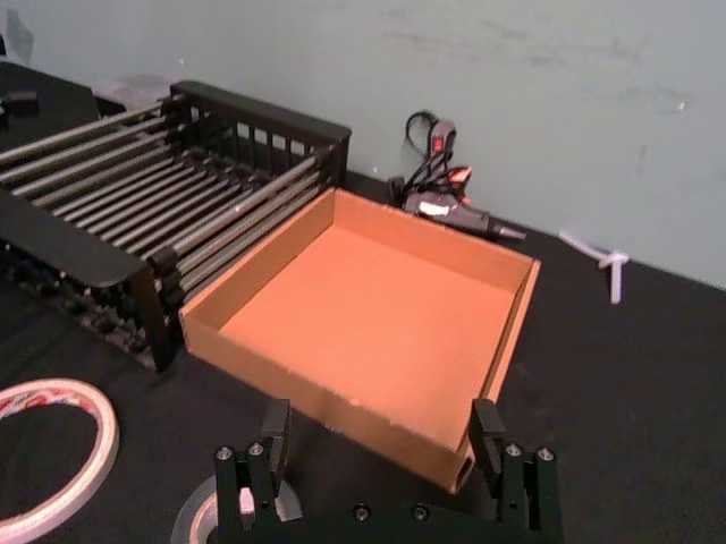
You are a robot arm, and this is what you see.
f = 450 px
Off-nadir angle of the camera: 51°
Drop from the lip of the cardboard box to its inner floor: 3.7 cm
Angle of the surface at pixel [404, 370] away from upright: 90°
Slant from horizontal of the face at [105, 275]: 2°
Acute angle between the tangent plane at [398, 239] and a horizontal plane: 87°
